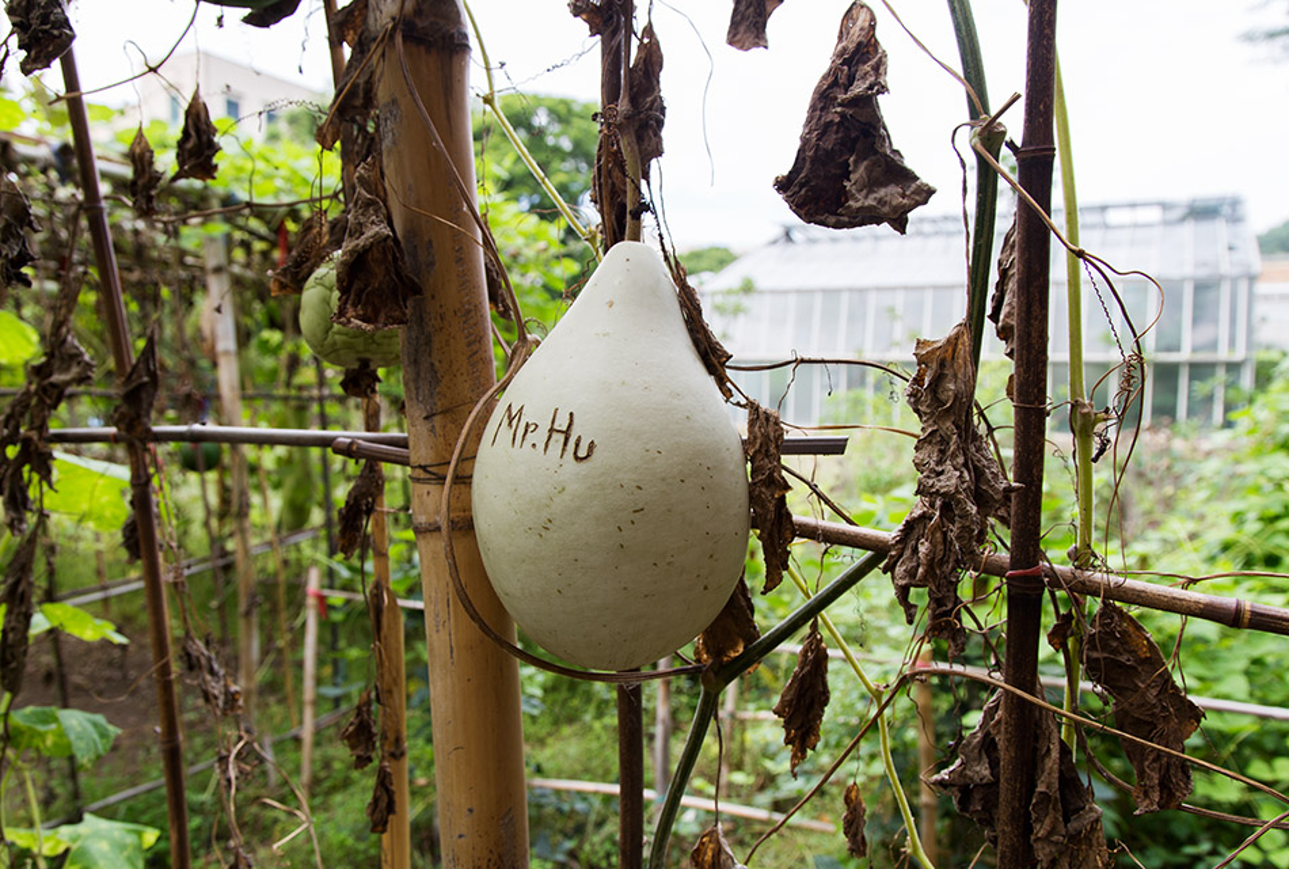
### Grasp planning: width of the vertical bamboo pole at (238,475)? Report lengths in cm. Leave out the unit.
4.0

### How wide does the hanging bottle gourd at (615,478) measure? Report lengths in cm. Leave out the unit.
17.4

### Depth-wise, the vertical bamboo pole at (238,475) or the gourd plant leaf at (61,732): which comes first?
gourd plant leaf

